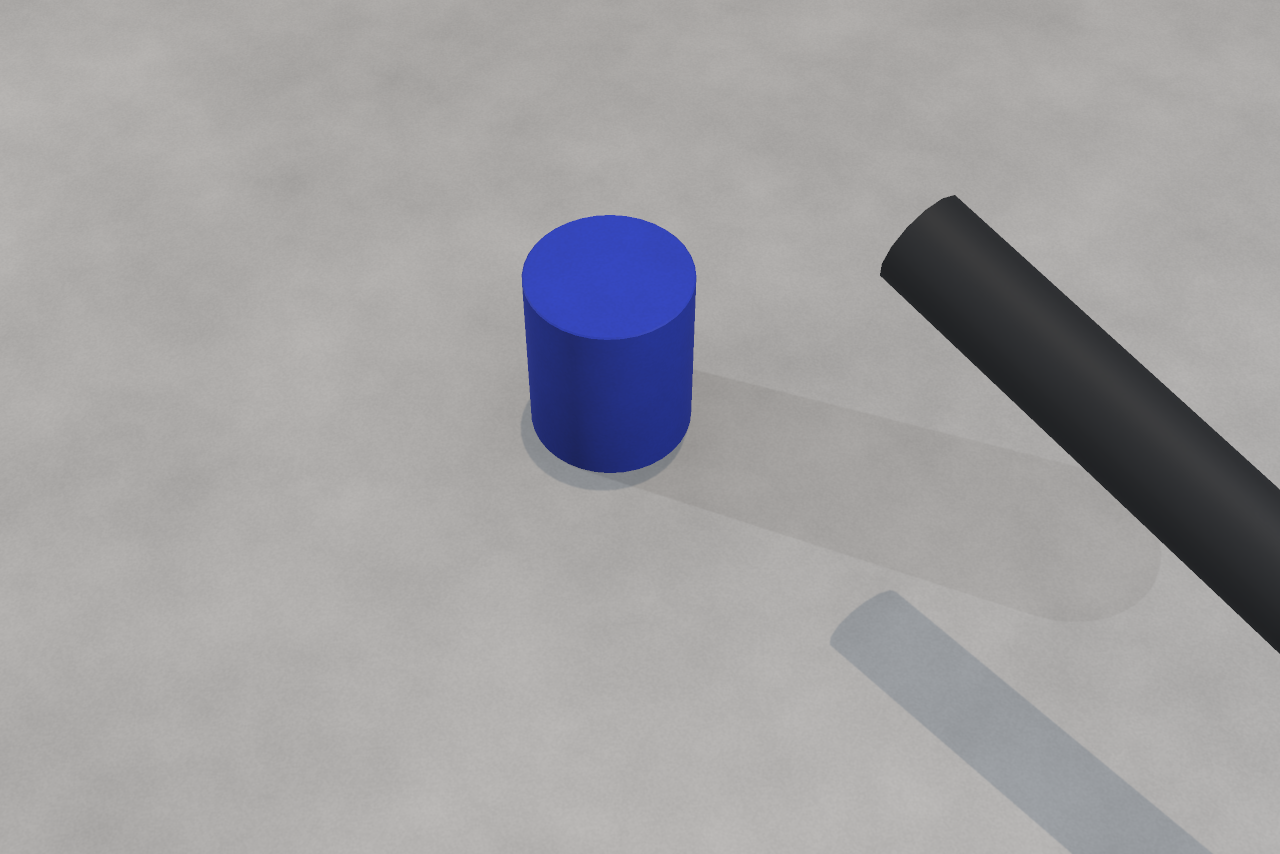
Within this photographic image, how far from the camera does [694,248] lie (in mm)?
508

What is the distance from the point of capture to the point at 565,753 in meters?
0.402

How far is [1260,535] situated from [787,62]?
296 mm

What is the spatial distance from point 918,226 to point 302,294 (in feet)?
0.719

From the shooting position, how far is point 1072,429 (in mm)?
324

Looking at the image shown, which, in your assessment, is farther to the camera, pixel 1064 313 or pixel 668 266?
pixel 668 266

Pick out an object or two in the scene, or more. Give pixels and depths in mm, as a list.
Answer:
- cylinder [610, 341]: 415 mm

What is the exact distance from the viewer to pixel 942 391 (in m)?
0.473

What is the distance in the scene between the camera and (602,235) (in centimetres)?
43.7

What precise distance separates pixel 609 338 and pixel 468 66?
0.181 metres

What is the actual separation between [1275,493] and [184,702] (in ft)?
0.814

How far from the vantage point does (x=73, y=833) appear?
0.389 m

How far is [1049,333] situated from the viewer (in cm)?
32.5

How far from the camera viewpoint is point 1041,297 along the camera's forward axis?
0.329 metres

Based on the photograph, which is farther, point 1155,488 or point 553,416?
point 553,416

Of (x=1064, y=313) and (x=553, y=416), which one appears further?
(x=553, y=416)

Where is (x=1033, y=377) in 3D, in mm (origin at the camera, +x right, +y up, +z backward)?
(74, 9, -326)

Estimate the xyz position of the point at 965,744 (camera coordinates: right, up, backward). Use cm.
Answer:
(7.6, -7.4, -40.4)
